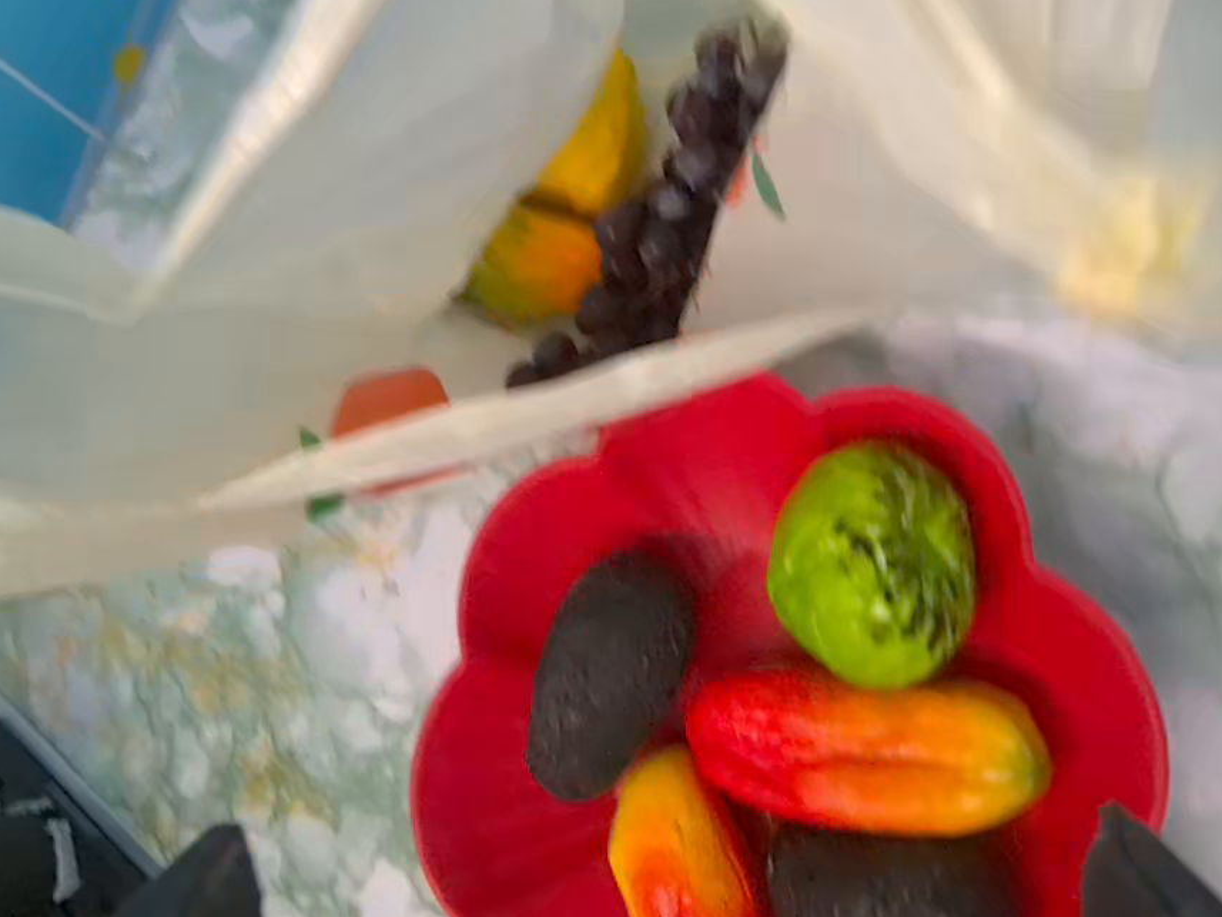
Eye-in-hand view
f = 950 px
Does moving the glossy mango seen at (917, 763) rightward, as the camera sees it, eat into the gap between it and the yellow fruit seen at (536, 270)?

No.

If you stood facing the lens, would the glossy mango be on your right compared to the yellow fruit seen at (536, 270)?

No.

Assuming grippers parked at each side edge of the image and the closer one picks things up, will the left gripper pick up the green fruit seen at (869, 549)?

No.

